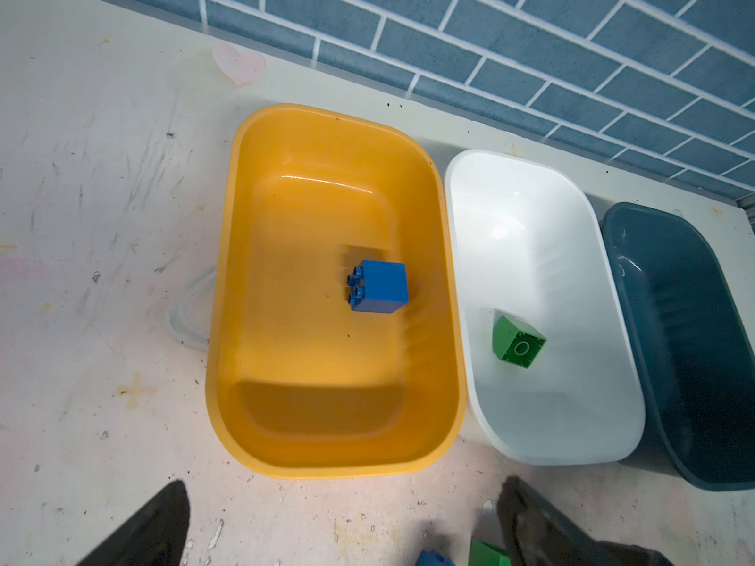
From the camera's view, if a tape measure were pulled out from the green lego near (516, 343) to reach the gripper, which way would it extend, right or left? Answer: left
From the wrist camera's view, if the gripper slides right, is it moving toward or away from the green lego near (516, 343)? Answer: toward
